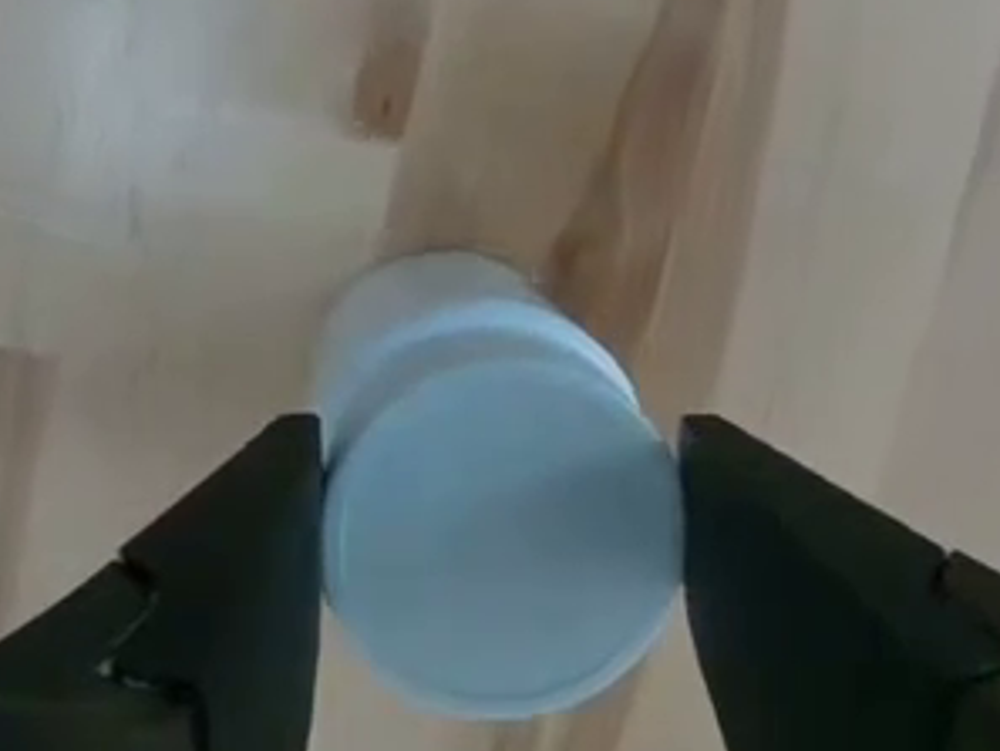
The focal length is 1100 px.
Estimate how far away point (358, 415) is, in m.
0.104
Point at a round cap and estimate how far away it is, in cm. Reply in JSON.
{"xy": [503, 483], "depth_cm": 10.0}
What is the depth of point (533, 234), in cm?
17.0
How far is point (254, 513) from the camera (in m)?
0.081
